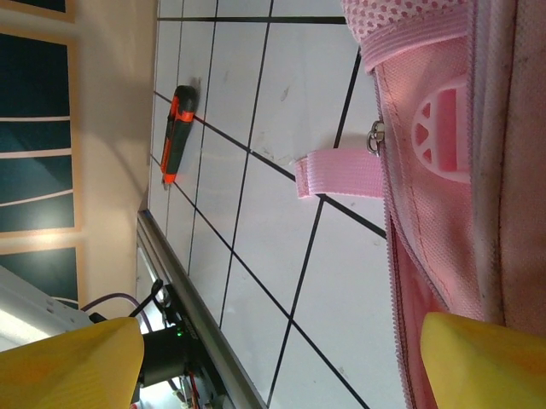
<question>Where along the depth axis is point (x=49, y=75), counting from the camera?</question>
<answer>50 centimeters</answer>
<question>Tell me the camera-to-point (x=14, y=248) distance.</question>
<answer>57 centimeters</answer>
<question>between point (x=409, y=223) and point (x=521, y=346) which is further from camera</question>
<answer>Point (x=409, y=223)</answer>
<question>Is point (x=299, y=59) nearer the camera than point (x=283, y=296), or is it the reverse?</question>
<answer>Point (x=299, y=59)</answer>
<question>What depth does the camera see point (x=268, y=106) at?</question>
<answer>26 centimeters</answer>
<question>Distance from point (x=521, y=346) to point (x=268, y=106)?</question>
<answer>22 centimeters</answer>
